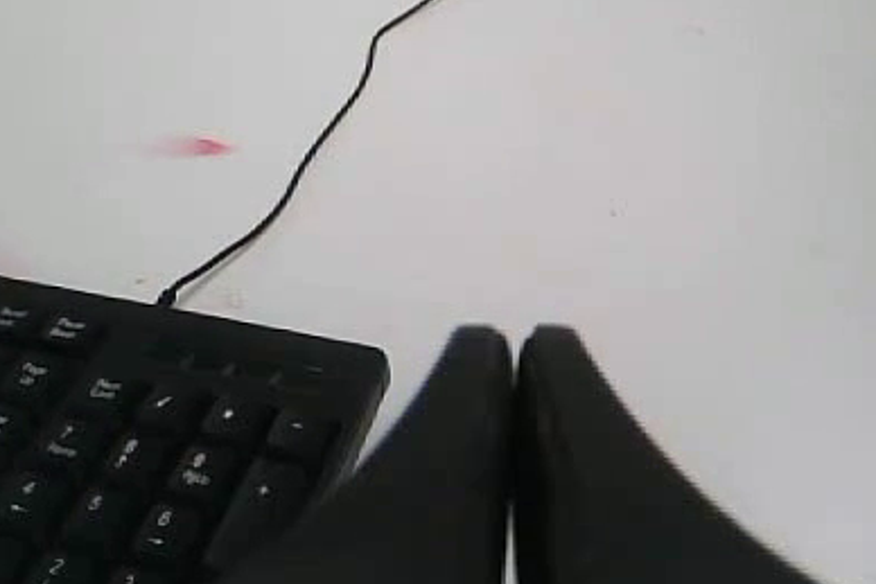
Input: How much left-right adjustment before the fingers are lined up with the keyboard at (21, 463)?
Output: 4.9 inches to the left
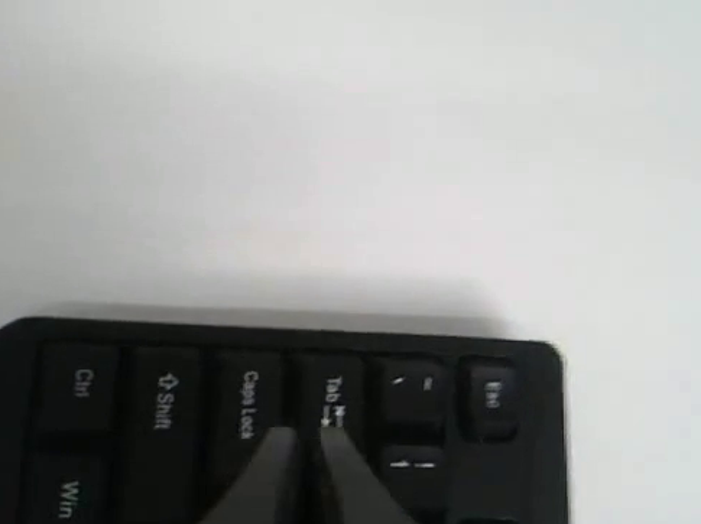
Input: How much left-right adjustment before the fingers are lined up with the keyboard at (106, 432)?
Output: 1.7 inches to the left
